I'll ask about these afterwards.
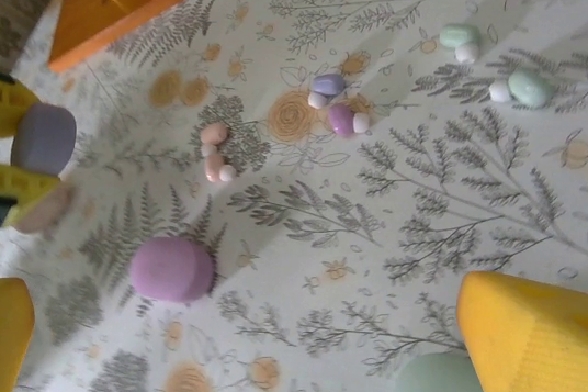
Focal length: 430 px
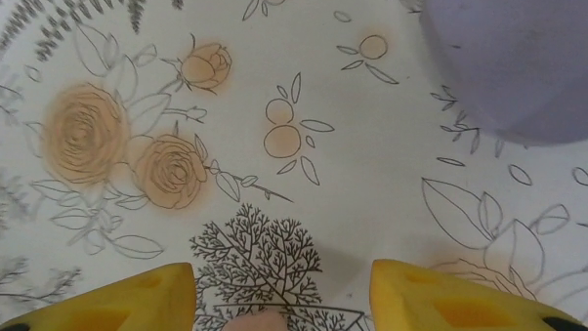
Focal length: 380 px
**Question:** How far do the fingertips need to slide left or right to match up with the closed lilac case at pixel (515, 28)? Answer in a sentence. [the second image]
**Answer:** The lateral move that lines the hand up with the closed lilac case at pixel (515, 28) is 5.4 centimetres to the right.

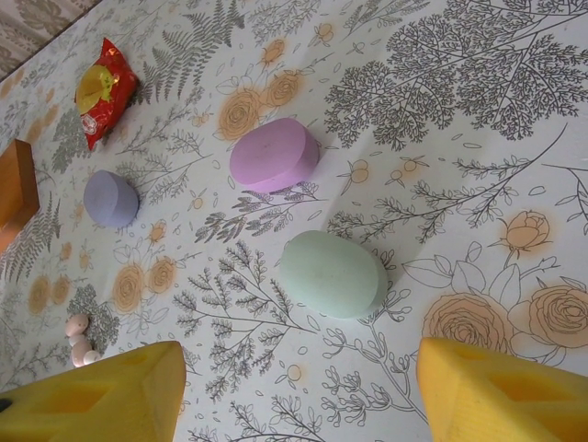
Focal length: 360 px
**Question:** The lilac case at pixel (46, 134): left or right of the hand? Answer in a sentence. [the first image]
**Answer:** To bring the tool in line with the lilac case at pixel (46, 134), nudge it left.

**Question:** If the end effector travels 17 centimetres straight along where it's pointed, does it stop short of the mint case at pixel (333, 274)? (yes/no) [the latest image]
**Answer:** No

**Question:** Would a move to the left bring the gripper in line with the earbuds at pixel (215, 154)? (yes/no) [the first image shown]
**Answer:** Yes

